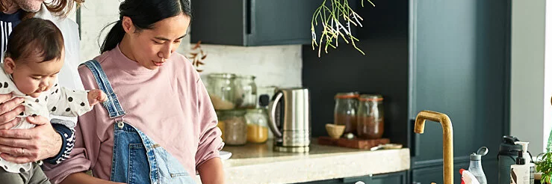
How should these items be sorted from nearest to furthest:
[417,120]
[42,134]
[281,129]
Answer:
[42,134] → [417,120] → [281,129]

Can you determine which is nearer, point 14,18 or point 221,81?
point 14,18

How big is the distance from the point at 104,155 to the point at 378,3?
8.66 ft

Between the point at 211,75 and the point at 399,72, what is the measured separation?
0.89 m

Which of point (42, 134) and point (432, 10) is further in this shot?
point (432, 10)

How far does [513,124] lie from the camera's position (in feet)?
17.6

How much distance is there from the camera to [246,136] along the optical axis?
4774 mm

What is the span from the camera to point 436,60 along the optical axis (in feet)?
16.4

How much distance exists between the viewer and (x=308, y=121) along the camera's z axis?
479cm

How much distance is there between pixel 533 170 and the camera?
9.54ft

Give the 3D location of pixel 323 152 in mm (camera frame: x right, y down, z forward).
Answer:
(214, 274, 4666)

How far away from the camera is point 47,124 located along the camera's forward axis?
2341 mm

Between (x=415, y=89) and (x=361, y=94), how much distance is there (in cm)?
31

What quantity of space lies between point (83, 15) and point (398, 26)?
4.94 ft

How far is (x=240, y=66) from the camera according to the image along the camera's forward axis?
5.05 meters

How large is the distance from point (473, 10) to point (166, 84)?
2.79m

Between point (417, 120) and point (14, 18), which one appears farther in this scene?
point (417, 120)

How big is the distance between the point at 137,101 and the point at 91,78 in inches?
5.2

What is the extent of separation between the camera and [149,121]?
2628 mm

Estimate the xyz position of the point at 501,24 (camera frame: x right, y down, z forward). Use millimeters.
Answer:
(1155, -347, 5303)

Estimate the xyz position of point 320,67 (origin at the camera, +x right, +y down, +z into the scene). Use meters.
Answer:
(0.23, -0.12, 5.26)

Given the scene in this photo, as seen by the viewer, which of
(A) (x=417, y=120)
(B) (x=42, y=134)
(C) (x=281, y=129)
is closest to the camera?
(B) (x=42, y=134)

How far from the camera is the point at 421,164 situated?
16.2ft
